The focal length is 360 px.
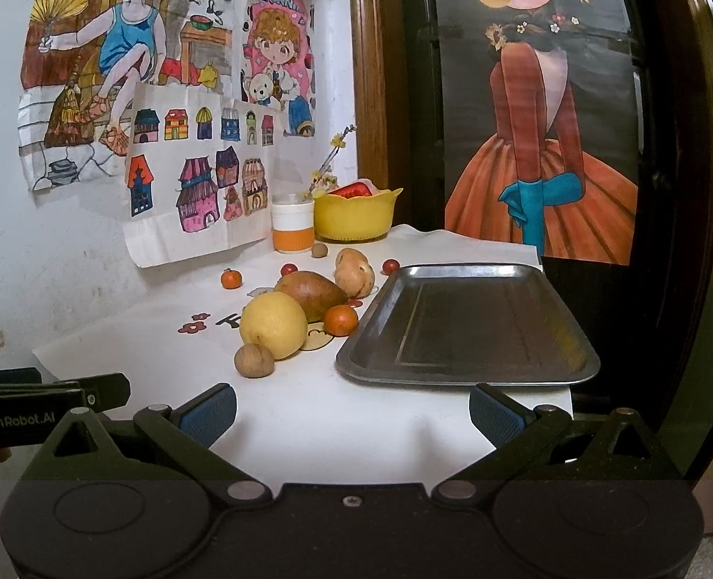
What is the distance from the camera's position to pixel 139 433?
70mm

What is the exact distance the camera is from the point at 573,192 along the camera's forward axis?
0.866 m

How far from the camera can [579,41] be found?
700 millimetres

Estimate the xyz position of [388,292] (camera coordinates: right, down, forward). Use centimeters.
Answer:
(3.8, 0.4, 42.9)

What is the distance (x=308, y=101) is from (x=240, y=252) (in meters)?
0.396

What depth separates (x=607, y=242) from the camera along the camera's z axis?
0.867 meters

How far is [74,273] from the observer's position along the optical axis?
33.3 centimetres

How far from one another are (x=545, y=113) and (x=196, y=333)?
1.000 metres

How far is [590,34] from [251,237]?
1.086m

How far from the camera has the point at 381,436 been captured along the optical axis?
205 mm

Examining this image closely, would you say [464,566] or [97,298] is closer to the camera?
[464,566]

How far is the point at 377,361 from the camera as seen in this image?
287 millimetres

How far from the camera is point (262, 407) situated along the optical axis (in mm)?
232

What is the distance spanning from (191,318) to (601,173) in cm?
105.0

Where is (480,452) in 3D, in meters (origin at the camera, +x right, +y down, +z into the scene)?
(0.072, 0.093, 0.184)

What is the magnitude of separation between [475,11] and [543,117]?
381mm

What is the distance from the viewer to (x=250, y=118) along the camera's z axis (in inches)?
22.88

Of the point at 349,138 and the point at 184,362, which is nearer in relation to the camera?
the point at 184,362

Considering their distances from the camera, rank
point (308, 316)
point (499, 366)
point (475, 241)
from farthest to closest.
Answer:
point (475, 241)
point (308, 316)
point (499, 366)

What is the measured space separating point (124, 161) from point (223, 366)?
1.023ft

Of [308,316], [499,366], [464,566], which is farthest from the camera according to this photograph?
[308,316]

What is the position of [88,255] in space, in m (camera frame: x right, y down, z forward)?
(-0.325, -0.044, 0.350)

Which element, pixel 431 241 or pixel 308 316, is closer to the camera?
pixel 308 316
